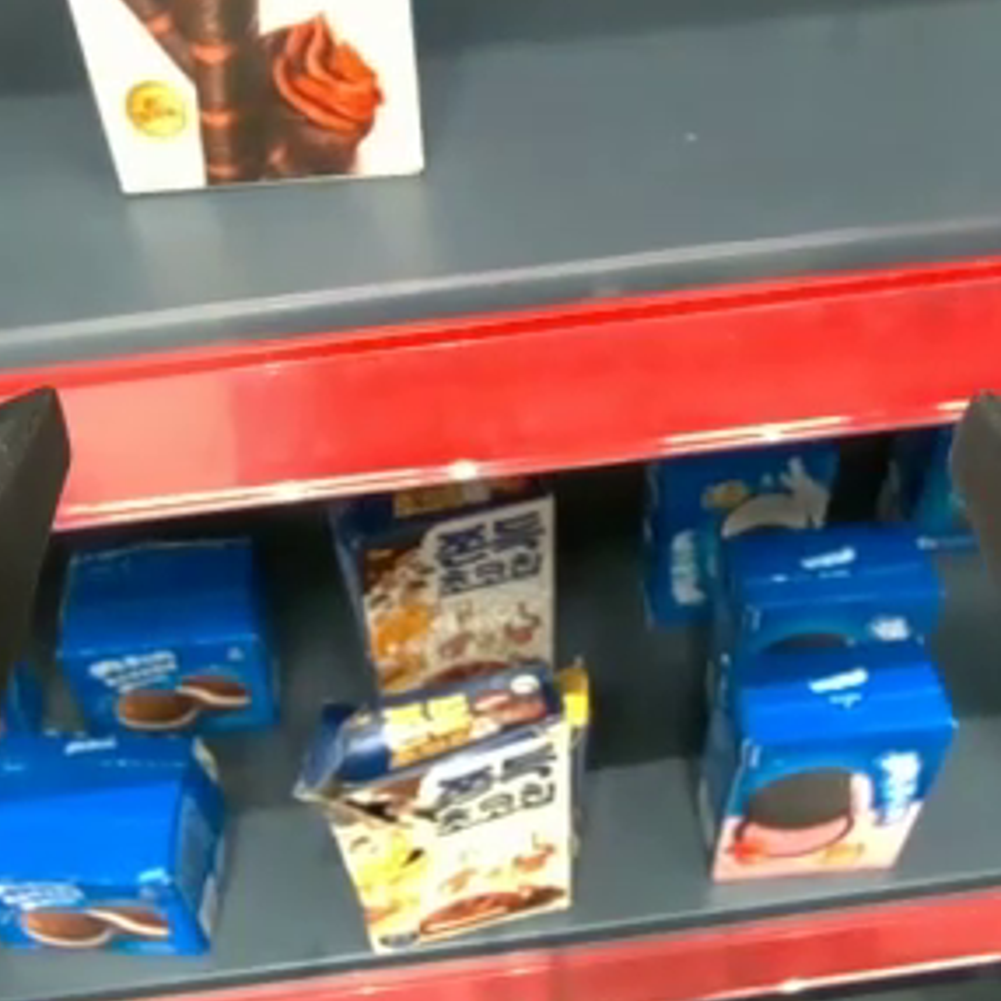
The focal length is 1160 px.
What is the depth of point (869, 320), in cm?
25.0
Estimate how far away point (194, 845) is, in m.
0.539
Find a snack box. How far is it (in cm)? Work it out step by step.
Pixel: (159, 649)
Endpoints: (57, 645), (263, 634)
Size in the image = √((263 − 57)² + (645 − 634)²) = 206 px
Physical size ≈ 10.5 cm
Depth = focal length × physical size ÷ size in the image = 1160 × 10.5 ÷ 206 = 59.1 cm
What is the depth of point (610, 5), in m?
0.344
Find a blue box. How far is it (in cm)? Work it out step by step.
Pixel: (834, 722)
Endpoints: (702, 770), (942, 754)
Size in the image = √((942 − 702)² + (770 − 754)²) = 241 px
Physical size ≈ 10.2 cm
Depth = focal length × physical size ÷ size in the image = 1160 × 10.2 ÷ 241 = 49.1 cm
